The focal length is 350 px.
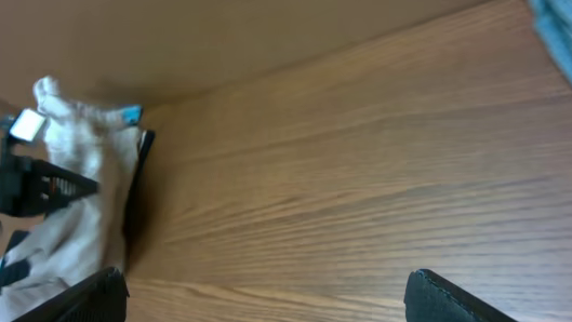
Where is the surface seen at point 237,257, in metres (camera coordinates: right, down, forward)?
(-0.065, 0.129, 0.465)

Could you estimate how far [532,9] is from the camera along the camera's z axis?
431 millimetres

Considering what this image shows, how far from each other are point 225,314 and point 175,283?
0.348ft

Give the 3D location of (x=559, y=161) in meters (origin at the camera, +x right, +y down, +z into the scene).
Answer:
(0.253, 0.000, 0.339)

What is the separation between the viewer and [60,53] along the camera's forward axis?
0.636 m

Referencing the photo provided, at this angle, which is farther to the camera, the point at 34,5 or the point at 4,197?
the point at 34,5

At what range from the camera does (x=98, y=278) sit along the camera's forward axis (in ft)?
0.261

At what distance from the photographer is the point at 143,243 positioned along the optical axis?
0.571 m

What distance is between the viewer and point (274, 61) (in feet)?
1.992

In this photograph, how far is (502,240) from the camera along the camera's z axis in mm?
330

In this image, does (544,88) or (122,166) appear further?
(122,166)

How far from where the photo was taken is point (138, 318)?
0.497m

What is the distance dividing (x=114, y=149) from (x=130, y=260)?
0.614 feet

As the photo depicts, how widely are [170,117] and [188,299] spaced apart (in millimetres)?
396

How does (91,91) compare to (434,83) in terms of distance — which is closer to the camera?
(434,83)

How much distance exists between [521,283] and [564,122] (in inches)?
6.45

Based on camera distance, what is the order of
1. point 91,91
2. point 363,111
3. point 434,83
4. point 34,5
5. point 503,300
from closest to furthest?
point 503,300
point 434,83
point 363,111
point 34,5
point 91,91

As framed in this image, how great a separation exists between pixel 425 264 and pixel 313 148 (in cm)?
20.9

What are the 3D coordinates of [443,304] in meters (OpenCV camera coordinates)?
(0.034, 0.031, 0.078)

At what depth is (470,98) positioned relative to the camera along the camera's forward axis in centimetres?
41.3

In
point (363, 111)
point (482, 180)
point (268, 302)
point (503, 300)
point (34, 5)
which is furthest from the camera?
point (34, 5)

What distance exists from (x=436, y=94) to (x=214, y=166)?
0.345 meters

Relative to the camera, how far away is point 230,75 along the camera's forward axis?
0.652 meters
